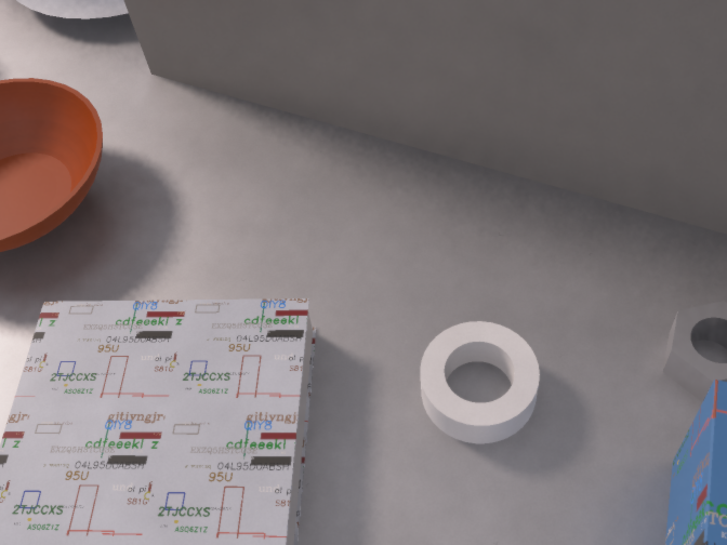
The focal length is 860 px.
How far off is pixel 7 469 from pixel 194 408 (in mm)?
85

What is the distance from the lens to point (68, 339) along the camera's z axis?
0.415 metres

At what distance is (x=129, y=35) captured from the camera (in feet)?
1.932

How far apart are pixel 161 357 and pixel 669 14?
0.892 ft

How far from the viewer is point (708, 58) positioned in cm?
37.4

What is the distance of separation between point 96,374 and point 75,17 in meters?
0.290

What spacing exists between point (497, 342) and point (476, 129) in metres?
0.130

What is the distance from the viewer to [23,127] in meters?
0.525

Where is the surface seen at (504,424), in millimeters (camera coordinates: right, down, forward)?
(62, 67, 382)

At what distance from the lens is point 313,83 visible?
1.642 ft

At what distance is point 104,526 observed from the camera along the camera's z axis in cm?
35.9

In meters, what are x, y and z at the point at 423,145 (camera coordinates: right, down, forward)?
(0.035, -0.074, 0.501)

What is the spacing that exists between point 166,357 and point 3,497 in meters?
0.091

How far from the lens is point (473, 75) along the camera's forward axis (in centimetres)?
44.1

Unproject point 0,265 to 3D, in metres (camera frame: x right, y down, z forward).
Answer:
(-0.203, -0.004, 0.481)

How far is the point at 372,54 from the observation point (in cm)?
46.1

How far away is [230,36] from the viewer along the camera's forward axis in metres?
0.499
